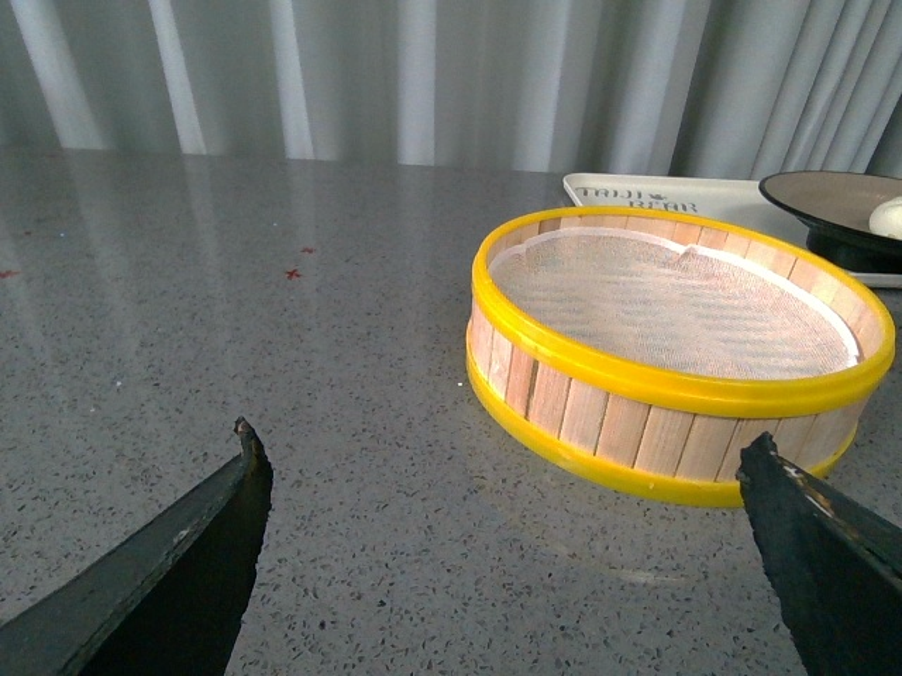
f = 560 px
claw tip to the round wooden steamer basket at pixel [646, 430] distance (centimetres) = 16.0
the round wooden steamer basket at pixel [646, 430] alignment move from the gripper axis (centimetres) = right 7.6, then down 8.3
